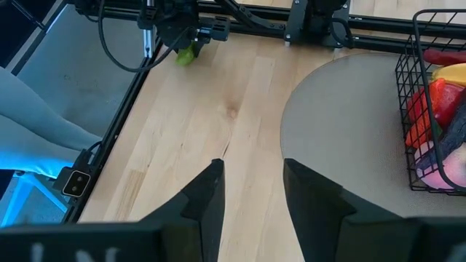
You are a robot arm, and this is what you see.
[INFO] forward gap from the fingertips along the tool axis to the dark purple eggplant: 7.6 inches
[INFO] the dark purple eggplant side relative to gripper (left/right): Right
